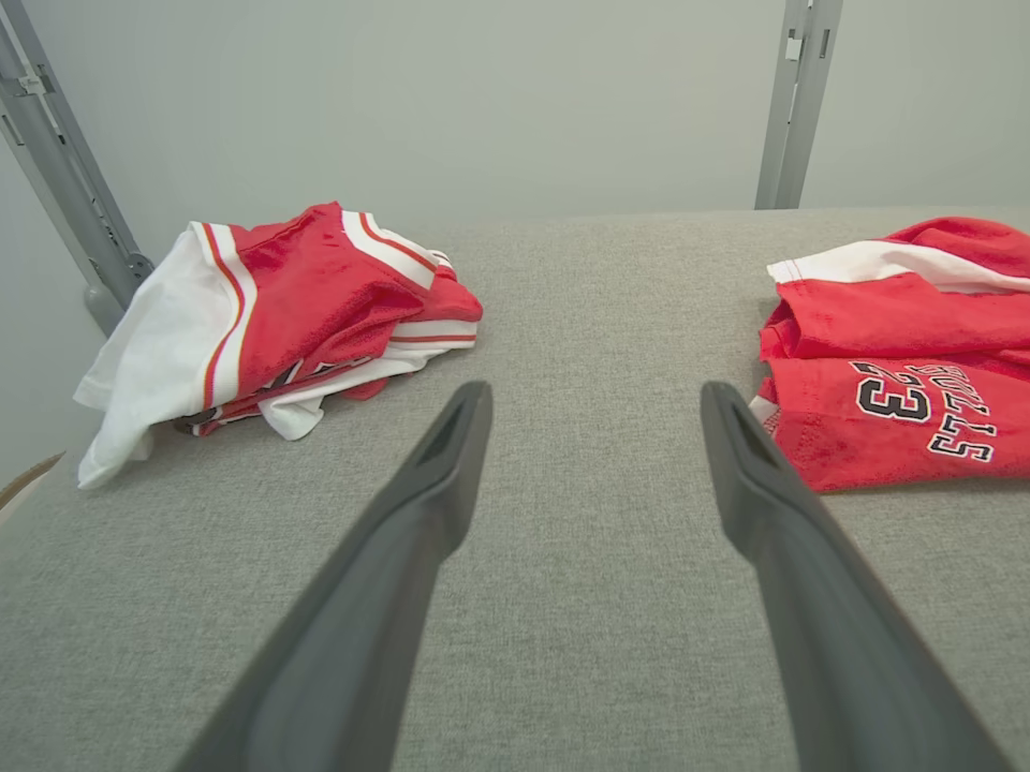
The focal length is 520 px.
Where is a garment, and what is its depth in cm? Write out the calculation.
Location: (305, 307)
Endpoints: (93, 366), (455, 280)
Size in pixels = sqrt((455 - 93)^2 + (366 - 280)^2) = 372 px
True size ≈ 19.8 cm
Depth = focal length * true size / size in pixels = 520 * 19.8 / 372 = 27.7 cm
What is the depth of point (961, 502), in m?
0.223
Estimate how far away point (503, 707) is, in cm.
17.6
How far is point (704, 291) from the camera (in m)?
0.357
